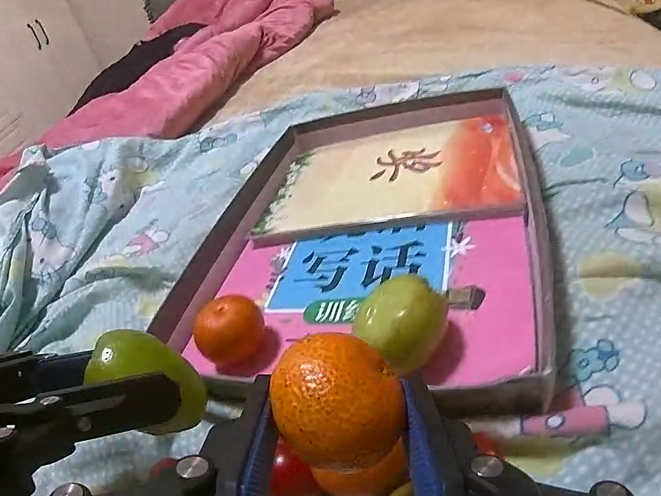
Question: With equal real widths, which would appear narrower in the image: the large orange at pixel (337, 399) or the green apple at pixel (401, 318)?
Answer: the green apple

Question: If the green apple and the large orange at pixel (337, 399) were slid sideways until both sat on one line of sight from the camera, which would be hidden behind the other, the large orange at pixel (337, 399) or the green apple?
Answer: the green apple

